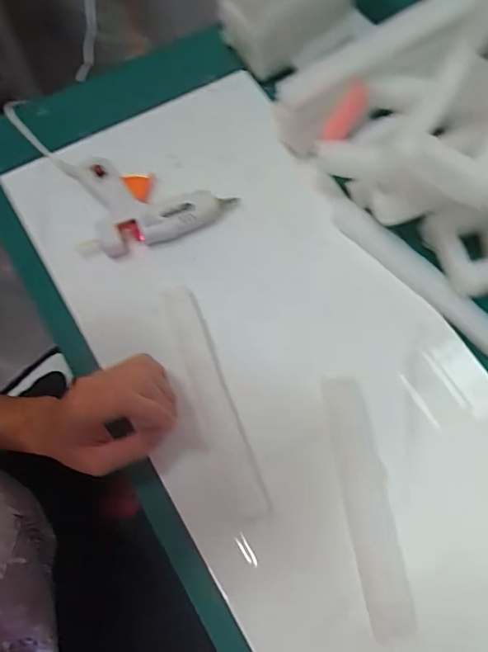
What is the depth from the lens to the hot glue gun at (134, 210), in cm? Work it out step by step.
Edges: (53, 158), (226, 209)
True size parallel to the image plane ≈ 17.9 cm
Size in the image = √((226 - 53)² + (209 - 158)²) = 180 px
Focal length ≈ 510 px
Distance = focal length · true size / size in the image = 510 · 17.9 / 180 = 50.7 cm
